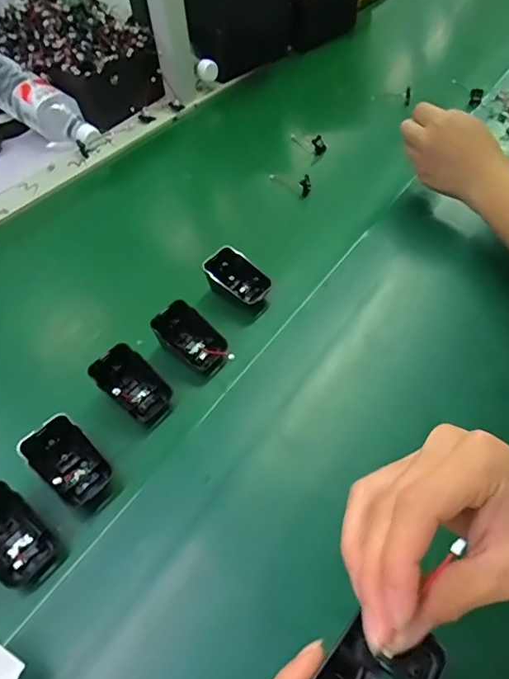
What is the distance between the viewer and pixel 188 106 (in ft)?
2.71

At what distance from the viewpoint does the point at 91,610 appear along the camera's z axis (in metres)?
0.34

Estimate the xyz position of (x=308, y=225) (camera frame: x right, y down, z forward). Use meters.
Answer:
(0.114, -0.234, 0.997)

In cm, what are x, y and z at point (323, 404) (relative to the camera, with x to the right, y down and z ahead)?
(6.3, 5.9, 43.6)

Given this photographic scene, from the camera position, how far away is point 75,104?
74.1 cm

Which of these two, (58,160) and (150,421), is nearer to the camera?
(150,421)

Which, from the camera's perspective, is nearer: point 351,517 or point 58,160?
point 351,517

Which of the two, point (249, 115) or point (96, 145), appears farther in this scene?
point (249, 115)

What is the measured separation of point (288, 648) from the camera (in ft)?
1.10

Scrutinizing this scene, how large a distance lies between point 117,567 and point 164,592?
3.9 centimetres

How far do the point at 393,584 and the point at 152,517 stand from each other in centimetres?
23.9

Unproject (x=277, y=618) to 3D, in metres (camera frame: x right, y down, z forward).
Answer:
(0.017, 0.198, 0.347)

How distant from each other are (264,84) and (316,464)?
0.72 meters

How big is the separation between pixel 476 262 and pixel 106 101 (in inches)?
22.58

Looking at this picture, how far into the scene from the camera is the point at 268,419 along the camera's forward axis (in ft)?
1.42

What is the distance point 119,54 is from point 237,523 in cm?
69.0

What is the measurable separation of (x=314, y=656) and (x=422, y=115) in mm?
545

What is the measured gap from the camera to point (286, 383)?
0.46 m

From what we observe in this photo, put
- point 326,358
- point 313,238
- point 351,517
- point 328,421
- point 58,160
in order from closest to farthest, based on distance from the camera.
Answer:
point 351,517 → point 328,421 → point 326,358 → point 58,160 → point 313,238

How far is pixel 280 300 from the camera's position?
102.1cm

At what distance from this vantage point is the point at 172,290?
1044 millimetres

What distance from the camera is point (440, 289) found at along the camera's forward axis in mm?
561

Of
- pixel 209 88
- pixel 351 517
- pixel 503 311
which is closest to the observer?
pixel 351 517
